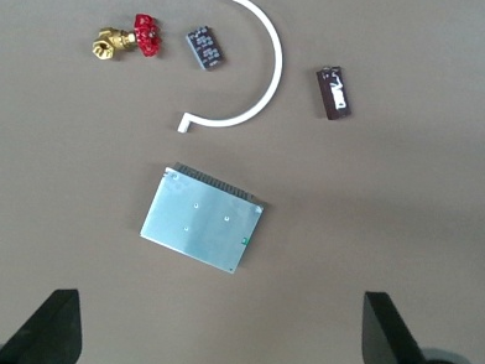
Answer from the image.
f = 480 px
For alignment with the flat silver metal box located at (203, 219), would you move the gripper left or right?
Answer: For the flat silver metal box located at (203, 219), it's left.
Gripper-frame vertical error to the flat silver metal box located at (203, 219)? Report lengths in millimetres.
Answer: The up/down move of the end effector in its own frame that lines it up with the flat silver metal box located at (203, 219) is 80 millimetres down.
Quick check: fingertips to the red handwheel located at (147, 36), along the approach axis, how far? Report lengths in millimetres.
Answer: Around 407 millimetres to go.
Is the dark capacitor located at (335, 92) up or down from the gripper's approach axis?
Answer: For pointing at the dark capacitor located at (335, 92), the required vertical shift in the gripper's own frame is up.
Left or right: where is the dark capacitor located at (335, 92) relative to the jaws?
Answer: Right.
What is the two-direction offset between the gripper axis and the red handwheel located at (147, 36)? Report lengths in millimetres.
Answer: The in-plane displacement from the gripper axis to the red handwheel located at (147, 36) amounts to 111 millimetres left and 143 millimetres up.
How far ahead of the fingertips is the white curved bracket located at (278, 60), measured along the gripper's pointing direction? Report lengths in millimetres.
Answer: Close to 429 millimetres.
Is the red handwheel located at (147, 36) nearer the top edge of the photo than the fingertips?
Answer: Yes.
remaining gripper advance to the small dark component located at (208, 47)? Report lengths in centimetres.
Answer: It's 42 centimetres.
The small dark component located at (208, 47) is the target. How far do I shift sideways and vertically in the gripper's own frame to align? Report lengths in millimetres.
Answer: The sideways and vertical offset from the gripper's axis to the small dark component located at (208, 47) is 42 millimetres left and 132 millimetres up.
